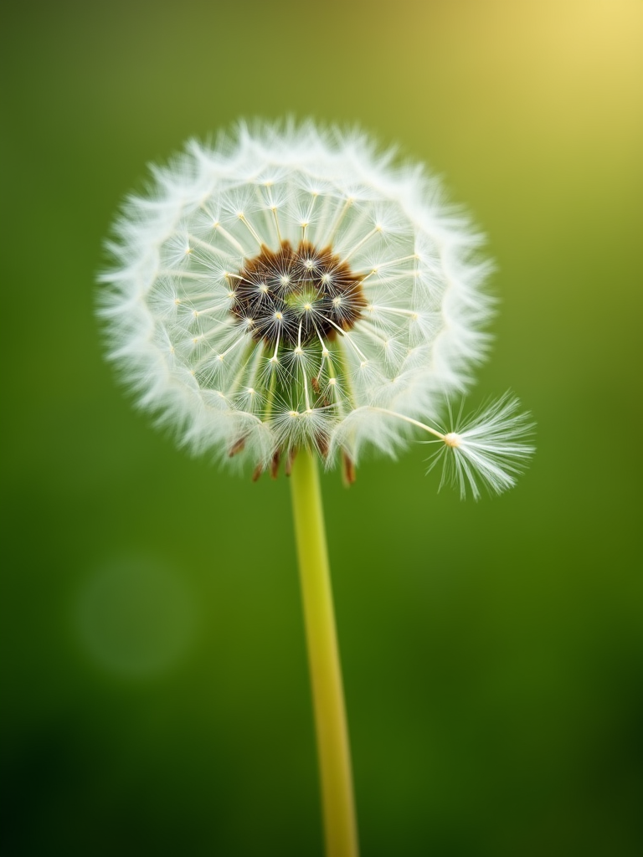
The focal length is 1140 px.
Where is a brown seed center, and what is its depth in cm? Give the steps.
Position in the image: (297, 295)
Opposite edges: (234, 295), (362, 294)
Span in pixels = sqrt((362 - 234)**2 + (295 - 294)**2) = 128 px
Actual span ~ 1.5 cm
Depth = focal length * actual span / span in pixels = 1140 * 1.5 / 128 = 13.4 cm
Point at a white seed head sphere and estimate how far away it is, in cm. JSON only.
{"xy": [292, 295], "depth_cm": 12.7}
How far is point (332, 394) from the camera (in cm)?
12.9
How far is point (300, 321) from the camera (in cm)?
12.7
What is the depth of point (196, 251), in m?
0.138
